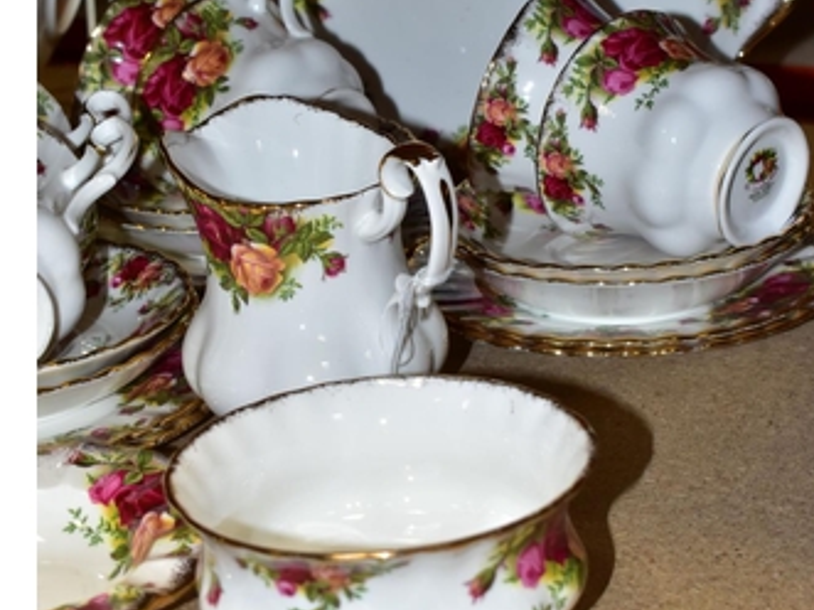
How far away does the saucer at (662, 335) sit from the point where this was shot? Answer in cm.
86.5 centimetres

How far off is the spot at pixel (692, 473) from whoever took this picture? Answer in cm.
79.0 centimetres

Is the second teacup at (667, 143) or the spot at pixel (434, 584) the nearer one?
the spot at pixel (434, 584)

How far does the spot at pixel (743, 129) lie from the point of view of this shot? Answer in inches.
33.9 inches

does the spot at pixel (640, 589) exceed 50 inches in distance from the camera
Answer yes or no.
no

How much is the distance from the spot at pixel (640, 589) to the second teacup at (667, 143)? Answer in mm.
192 millimetres

